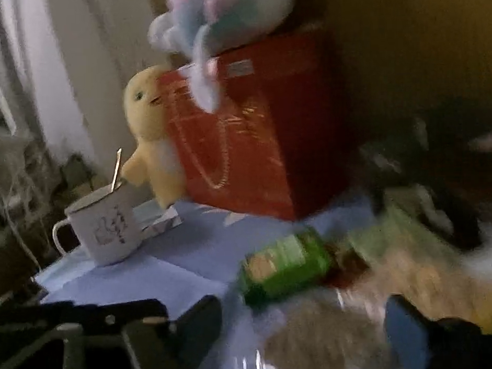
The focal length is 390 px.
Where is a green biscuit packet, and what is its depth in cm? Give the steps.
Pixel: (286, 267)
Edge pixels: (239, 287), (331, 248)
Apparent span = √((331 − 239)² + (287 − 248)²) = 100 px
True span ≈ 7.6 cm
Depth = focal length × true span / apparent span = 390 × 7.6 / 100 = 29.6 cm
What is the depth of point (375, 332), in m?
0.211
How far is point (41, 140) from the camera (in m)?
0.875
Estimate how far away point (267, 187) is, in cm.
42.5
